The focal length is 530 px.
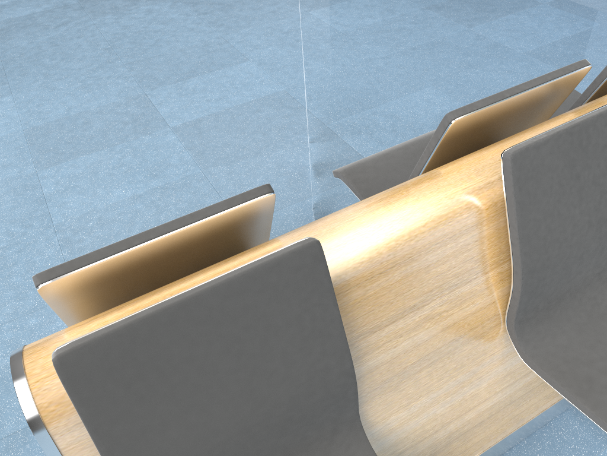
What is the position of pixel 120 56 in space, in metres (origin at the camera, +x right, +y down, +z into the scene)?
(-1.31, -1.22, 3.74)

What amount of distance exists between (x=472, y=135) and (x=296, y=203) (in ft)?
3.79

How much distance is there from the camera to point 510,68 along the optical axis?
3250 millimetres

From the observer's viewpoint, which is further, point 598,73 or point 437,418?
point 598,73

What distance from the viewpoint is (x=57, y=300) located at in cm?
102

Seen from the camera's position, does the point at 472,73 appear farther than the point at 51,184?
Yes

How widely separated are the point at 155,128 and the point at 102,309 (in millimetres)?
2028

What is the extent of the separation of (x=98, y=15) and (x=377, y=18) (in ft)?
7.55

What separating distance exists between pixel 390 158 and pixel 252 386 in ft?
3.92

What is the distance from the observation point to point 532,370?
1.35 meters

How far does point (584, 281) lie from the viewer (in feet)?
4.65

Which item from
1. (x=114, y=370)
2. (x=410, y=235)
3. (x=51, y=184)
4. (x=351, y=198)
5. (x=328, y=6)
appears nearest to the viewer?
(x=114, y=370)

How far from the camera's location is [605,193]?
130cm

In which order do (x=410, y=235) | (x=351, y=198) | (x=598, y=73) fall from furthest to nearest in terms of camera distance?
(x=598, y=73) > (x=351, y=198) > (x=410, y=235)

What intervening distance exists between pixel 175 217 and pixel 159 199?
17cm

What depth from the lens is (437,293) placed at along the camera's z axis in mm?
1237

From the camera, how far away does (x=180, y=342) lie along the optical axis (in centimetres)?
90

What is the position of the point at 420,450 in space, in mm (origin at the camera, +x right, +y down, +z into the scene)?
(307, 582, 1378)

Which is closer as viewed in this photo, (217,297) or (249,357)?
(217,297)

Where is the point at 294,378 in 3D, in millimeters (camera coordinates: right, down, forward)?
(-17, 294, 1028)

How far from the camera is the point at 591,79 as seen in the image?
10.1 feet

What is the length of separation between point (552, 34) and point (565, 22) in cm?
23

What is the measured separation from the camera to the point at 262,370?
3.25 ft
